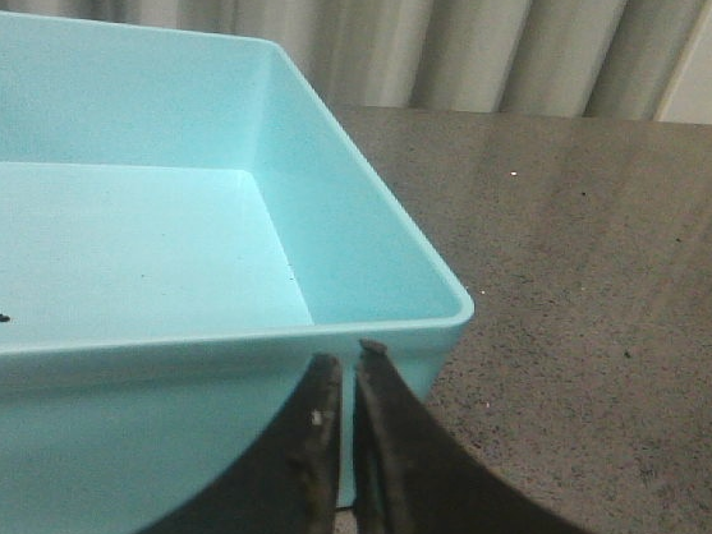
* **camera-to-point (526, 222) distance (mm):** 515
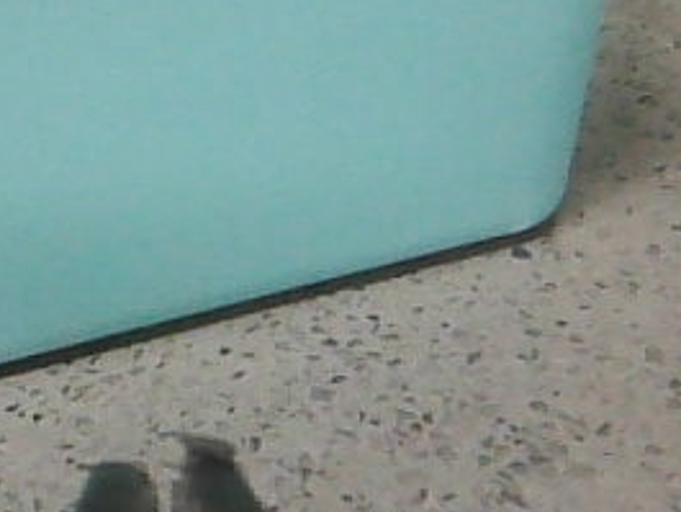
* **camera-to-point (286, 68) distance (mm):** 175
